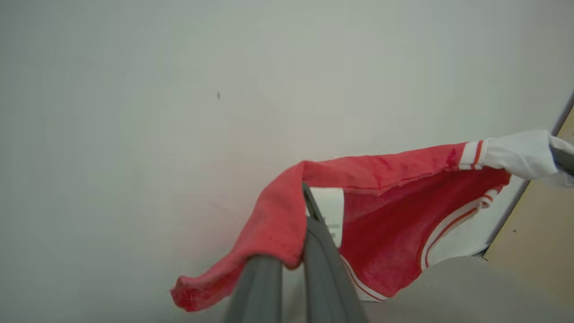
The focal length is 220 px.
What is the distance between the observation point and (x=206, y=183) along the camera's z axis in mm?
268

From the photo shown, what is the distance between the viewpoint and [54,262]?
0.718 feet

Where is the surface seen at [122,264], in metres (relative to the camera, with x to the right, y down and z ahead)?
(-0.194, 0.129, 0.254)

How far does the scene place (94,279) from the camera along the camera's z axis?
24.4 centimetres

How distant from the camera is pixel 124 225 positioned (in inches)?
9.45

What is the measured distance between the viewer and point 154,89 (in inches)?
8.23

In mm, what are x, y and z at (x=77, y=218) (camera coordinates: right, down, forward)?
(-214, 65, 216)

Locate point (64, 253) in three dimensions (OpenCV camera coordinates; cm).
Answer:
(-23.5, 10.4, 22.1)

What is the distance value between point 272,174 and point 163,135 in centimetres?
14.4

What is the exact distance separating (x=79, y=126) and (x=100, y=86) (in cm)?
4.2

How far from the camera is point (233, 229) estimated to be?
30.9 cm

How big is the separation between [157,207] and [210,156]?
0.08 metres

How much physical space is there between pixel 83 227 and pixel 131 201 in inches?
2.09

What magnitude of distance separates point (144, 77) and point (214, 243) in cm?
22.2

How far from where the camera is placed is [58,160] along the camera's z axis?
0.19m

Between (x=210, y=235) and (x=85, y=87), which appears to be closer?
(x=85, y=87)

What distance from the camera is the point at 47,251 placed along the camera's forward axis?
0.698 feet

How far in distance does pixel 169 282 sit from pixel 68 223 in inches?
5.67

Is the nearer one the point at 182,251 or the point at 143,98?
the point at 143,98

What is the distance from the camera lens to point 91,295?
0.814ft
